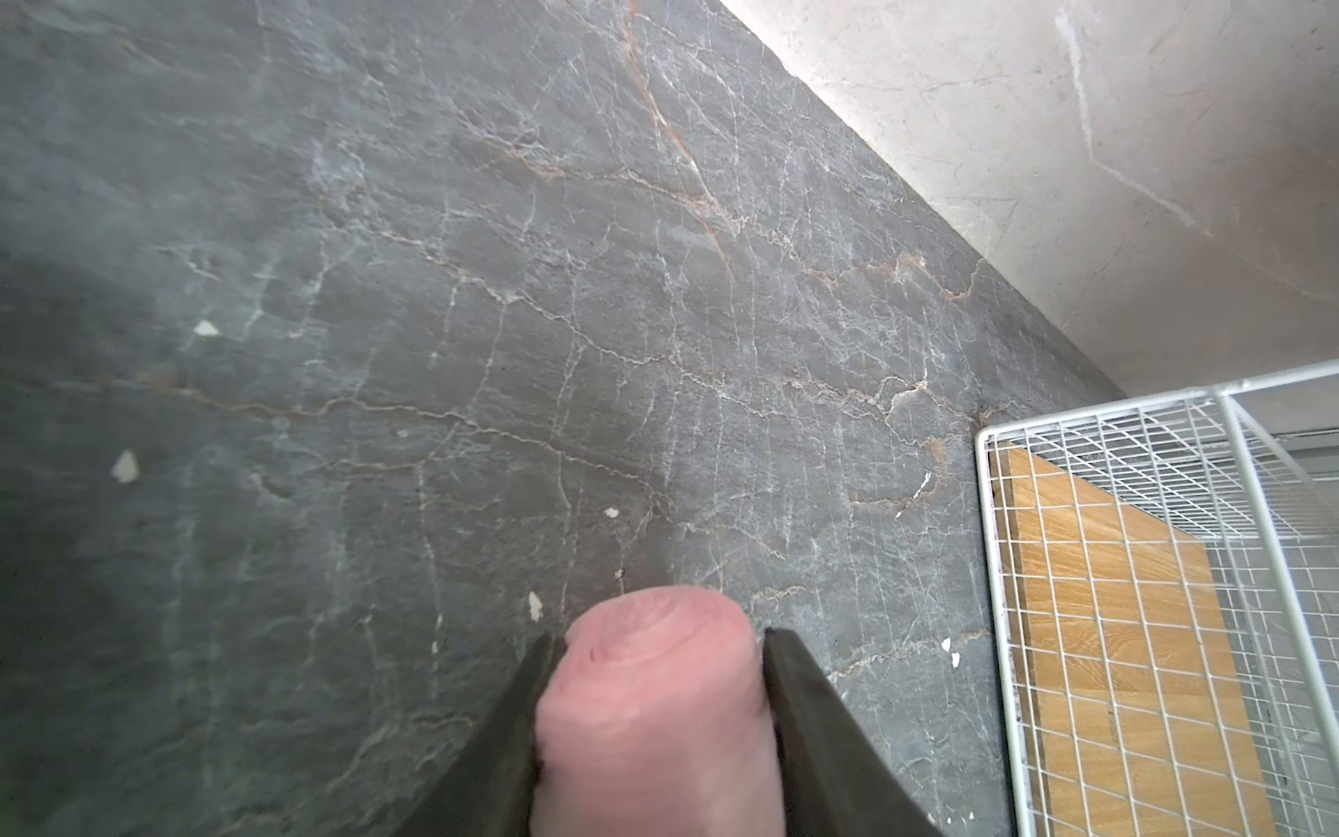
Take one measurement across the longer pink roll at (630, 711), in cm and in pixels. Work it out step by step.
Actual size ≈ 3.9 cm
Opposite edges: (537, 711), (768, 711)
Apparent size = 768 - 537 = 231 px
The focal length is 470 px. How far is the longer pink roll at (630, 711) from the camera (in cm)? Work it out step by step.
Distance = focal length * actual size / apparent size = 470 * 3.9 / 231 = 7.9 cm
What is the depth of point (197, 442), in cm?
8.0
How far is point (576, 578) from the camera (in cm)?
10.9
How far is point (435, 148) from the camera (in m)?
0.114
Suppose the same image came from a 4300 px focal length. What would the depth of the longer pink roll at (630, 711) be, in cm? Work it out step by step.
Distance = focal length * actual size / apparent size = 4300 * 3.9 / 231 = 72.6 cm
